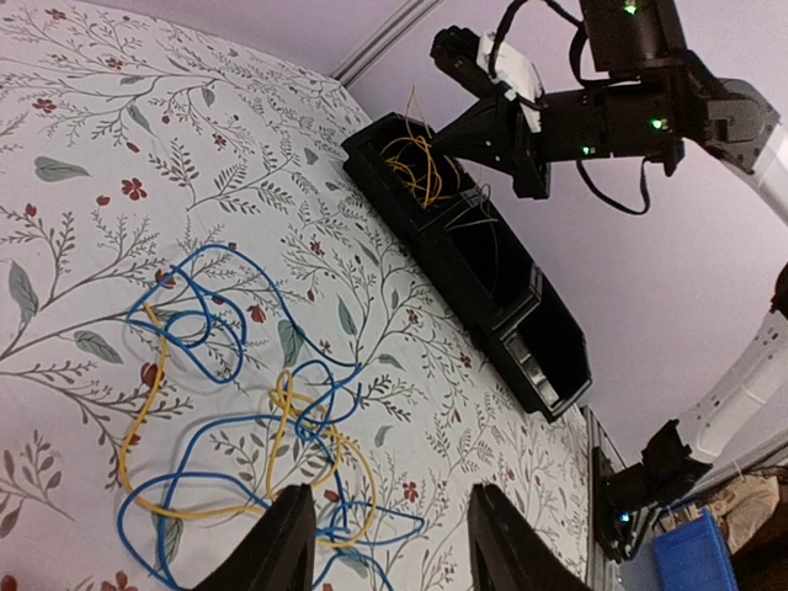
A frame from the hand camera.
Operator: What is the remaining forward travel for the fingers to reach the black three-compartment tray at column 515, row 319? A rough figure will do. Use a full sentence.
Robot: The black three-compartment tray lies ahead of the gripper tips, along the gripper axis, by 297mm.
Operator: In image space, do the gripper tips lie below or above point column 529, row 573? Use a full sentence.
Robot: In the 2D image, the gripper tips are above point column 529, row 573.
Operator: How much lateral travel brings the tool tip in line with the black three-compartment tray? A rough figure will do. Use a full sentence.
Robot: The left-right offset of the black three-compartment tray with respect to the end effector is 124mm to the right.
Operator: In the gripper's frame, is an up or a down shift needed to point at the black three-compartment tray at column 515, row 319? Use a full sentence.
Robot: For pointing at the black three-compartment tray at column 515, row 319, the required vertical shift in the gripper's own frame is down.
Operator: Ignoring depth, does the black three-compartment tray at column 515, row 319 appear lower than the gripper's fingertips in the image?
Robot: No.
